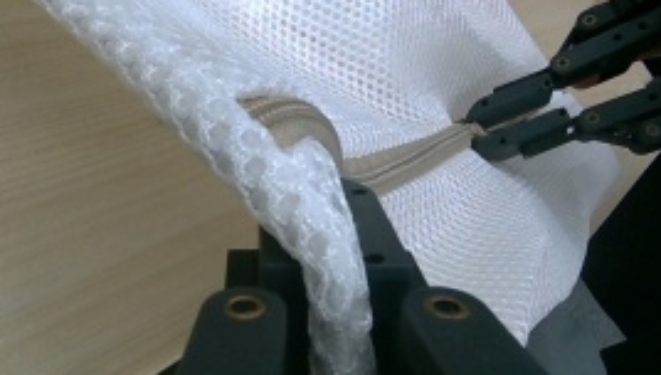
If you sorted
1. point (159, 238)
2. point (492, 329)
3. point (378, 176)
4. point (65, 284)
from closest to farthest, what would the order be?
point (492, 329), point (65, 284), point (159, 238), point (378, 176)

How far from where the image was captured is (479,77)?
296mm

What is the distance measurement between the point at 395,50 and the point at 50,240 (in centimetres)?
17.1

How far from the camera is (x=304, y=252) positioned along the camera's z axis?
81 mm

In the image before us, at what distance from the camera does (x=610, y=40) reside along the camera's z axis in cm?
24.8

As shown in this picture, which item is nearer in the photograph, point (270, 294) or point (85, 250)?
point (270, 294)

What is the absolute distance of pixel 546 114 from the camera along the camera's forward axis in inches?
10.29

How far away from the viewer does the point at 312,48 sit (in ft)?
0.737

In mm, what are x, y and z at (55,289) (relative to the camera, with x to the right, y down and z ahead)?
(-76, 28, 141)

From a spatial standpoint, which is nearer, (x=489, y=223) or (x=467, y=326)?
(x=467, y=326)

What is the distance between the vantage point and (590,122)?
0.808 feet

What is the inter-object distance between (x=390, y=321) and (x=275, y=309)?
0.068 ft

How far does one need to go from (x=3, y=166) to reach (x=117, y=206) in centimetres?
3.4

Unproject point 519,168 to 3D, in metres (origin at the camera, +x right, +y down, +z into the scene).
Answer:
(0.096, -0.010, 0.288)

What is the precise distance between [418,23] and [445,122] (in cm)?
4.9

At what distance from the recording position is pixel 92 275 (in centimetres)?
14.9

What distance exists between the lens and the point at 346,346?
8.1 cm

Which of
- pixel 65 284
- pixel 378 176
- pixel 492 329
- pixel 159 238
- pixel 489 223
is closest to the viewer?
pixel 492 329

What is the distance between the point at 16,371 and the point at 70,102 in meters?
0.083

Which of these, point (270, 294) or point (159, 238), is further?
point (159, 238)

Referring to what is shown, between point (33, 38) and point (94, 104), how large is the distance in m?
0.029

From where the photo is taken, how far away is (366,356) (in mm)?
82

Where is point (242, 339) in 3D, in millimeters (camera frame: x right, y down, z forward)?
(-11, 19, 66)
